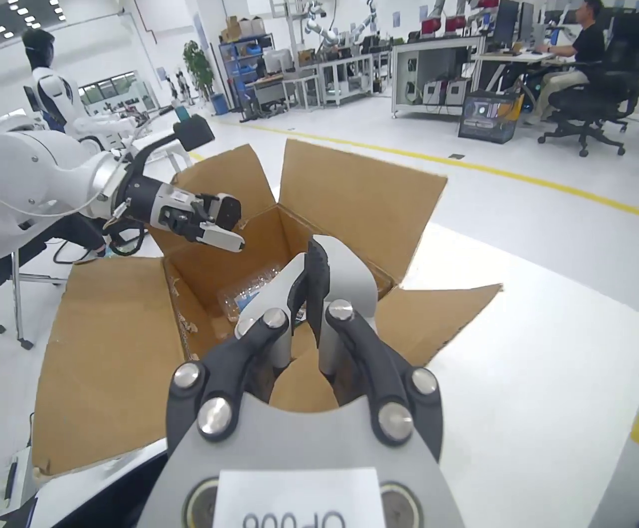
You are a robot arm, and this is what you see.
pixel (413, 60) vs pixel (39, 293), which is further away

pixel (413, 60)

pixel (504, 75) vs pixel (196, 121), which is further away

pixel (504, 75)

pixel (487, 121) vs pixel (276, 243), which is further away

pixel (487, 121)

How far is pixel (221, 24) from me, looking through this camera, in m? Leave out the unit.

4.85

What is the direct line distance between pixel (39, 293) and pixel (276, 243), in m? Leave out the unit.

2.35

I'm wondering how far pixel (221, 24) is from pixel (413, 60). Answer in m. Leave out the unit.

4.45

